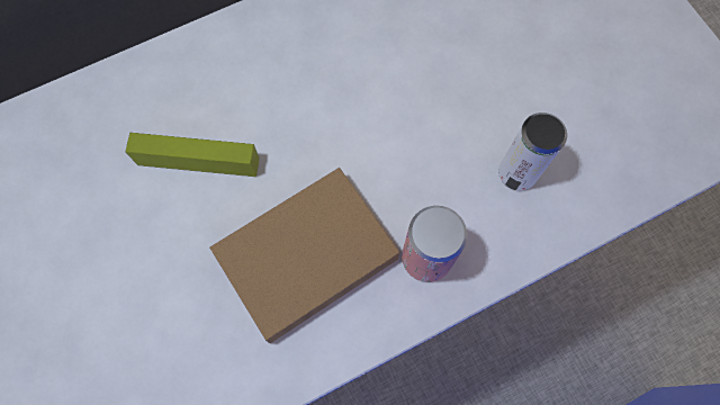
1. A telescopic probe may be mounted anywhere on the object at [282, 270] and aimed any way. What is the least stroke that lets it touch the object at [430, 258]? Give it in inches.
0.2
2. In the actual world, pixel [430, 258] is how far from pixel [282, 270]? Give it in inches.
7.5
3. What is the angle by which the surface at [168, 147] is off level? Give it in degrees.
0
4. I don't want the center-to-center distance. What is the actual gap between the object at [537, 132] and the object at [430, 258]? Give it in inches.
4.5
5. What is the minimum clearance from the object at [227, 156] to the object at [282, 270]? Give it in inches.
2.5
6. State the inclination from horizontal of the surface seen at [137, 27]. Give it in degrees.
90
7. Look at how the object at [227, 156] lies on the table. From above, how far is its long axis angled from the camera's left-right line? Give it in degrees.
6
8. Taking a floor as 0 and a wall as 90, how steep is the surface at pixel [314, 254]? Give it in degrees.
0
